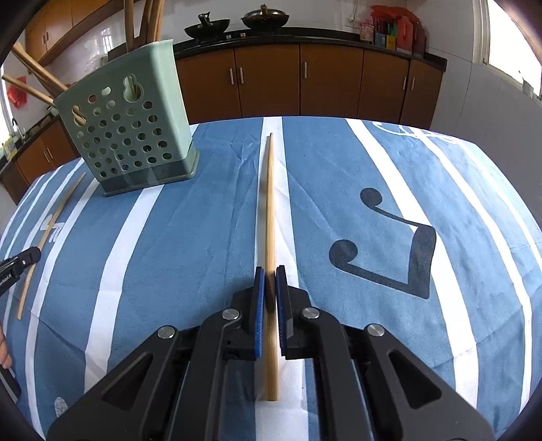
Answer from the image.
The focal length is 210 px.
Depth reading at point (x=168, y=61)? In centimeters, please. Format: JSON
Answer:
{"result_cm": 12.3}
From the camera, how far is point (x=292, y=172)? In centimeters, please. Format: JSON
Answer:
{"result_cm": 19.7}
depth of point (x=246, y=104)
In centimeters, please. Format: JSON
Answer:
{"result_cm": 113.3}
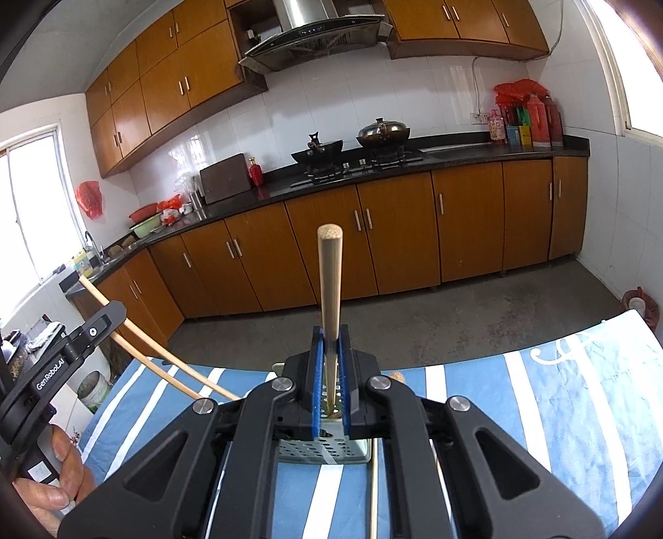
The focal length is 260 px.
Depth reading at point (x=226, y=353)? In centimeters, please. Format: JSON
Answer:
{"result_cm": 141.2}
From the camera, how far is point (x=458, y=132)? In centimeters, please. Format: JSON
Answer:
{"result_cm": 140.5}
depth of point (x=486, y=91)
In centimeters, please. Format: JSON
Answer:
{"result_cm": 120.5}
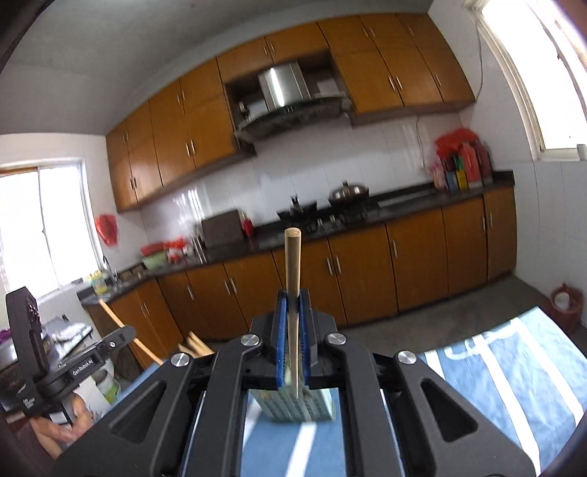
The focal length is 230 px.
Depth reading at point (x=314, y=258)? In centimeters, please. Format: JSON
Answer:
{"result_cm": 141.2}
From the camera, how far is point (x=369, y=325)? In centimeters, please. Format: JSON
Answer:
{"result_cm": 146.6}
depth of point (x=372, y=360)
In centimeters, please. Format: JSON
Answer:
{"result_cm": 6.4}
